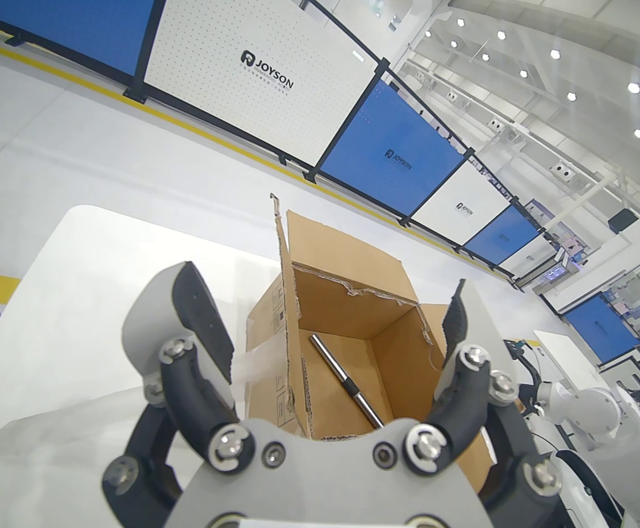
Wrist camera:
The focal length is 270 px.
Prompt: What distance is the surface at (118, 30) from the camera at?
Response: That's 1.57 m.

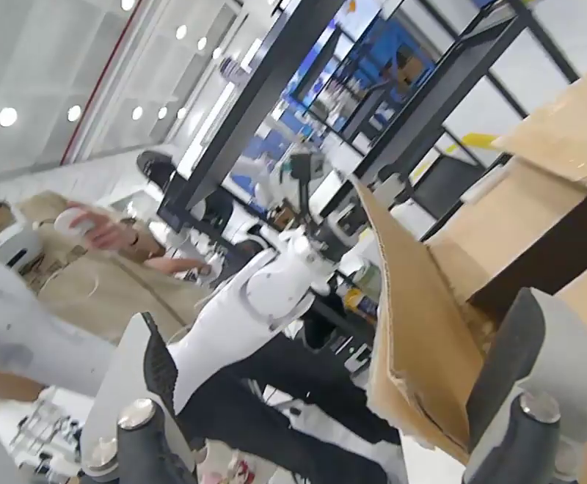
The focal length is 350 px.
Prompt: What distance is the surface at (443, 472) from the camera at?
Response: That's 0.34 m.

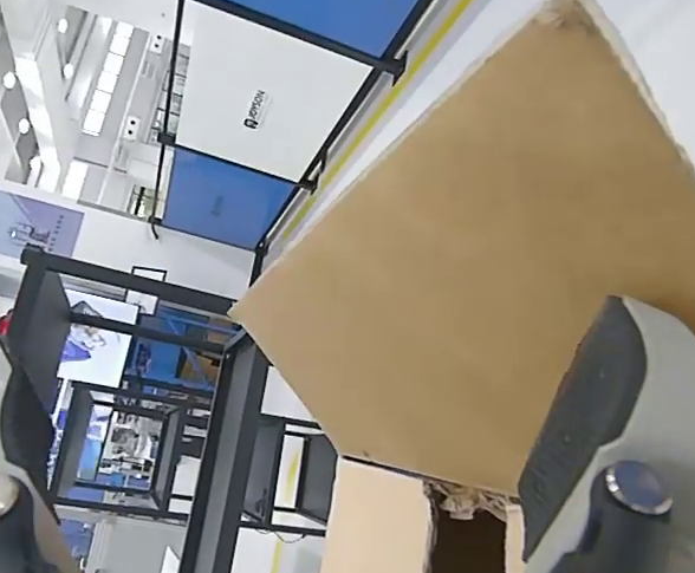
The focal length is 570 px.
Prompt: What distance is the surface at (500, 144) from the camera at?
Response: That's 0.11 m.

